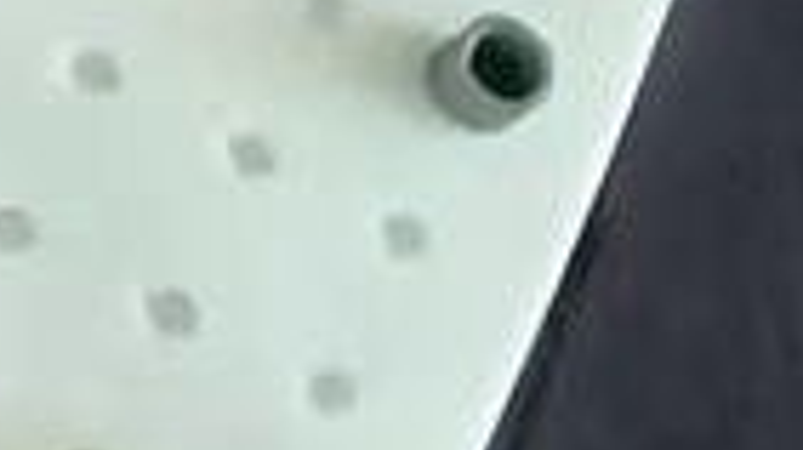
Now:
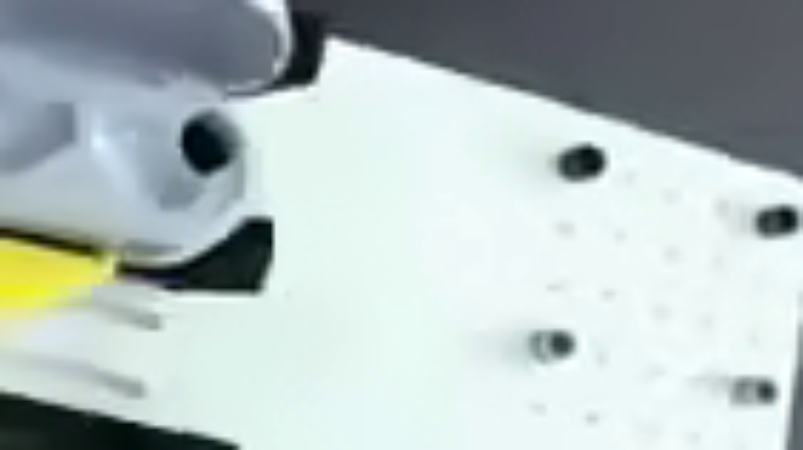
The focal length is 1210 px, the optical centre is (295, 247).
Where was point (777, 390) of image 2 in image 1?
[546, 89]
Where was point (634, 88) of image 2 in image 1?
out of view
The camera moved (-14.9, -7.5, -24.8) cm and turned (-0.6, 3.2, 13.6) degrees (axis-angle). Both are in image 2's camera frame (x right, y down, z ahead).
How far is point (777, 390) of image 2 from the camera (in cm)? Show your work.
Match in image 1: (546, 89)
Lens distortion: too large to triangulate
Depth by eye ≈ 38.9 cm
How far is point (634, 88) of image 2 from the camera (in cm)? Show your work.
Match in image 1: out of view, so can't triangulate
Depth by eye ≈ 40.5 cm
